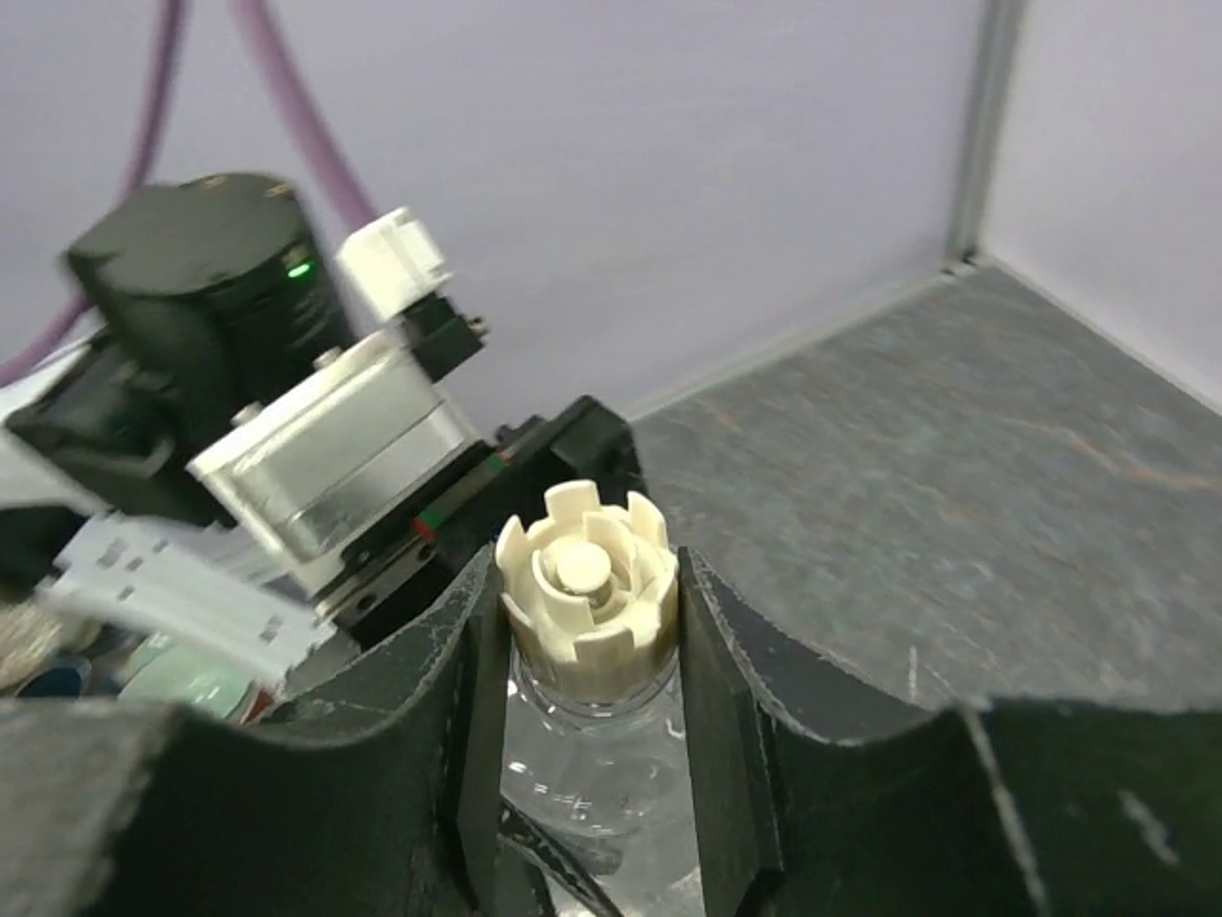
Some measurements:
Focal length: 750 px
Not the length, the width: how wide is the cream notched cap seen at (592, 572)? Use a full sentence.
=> In reality, the cream notched cap seen at (592, 572) is 1 inch wide.
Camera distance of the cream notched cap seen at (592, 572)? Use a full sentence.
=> From where the picture was taken, the cream notched cap seen at (592, 572) is about 5 inches away.
